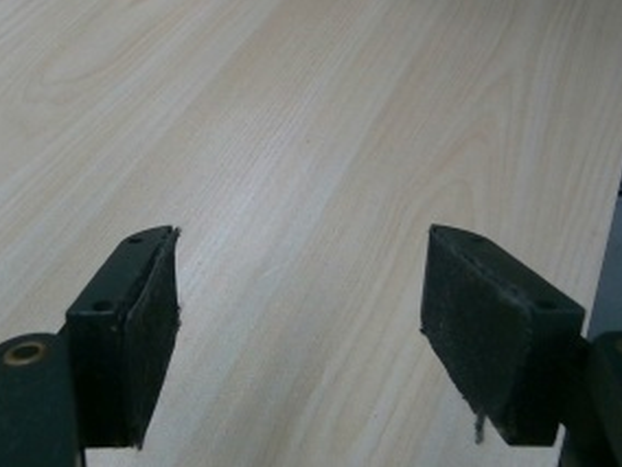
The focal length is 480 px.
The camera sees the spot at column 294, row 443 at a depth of 16 centimeters.
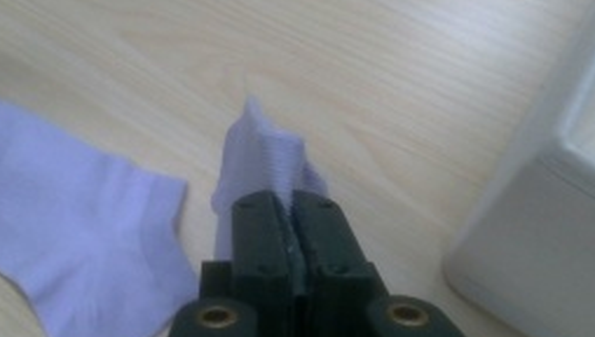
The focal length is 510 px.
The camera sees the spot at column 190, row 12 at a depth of 33 centimeters.
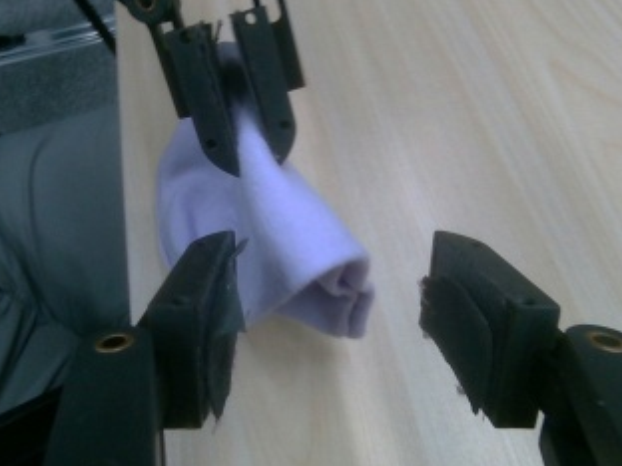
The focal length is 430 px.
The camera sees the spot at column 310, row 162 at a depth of 22 centimeters.
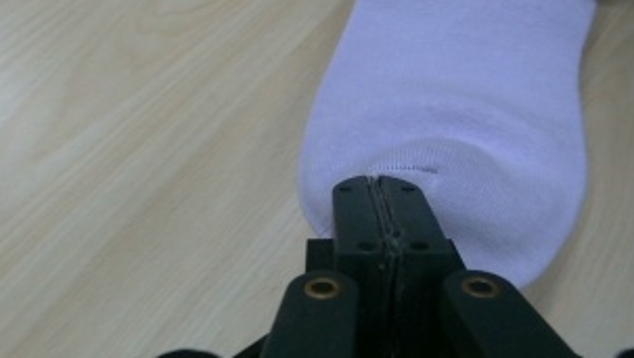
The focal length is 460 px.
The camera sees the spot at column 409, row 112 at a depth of 16 centimeters.
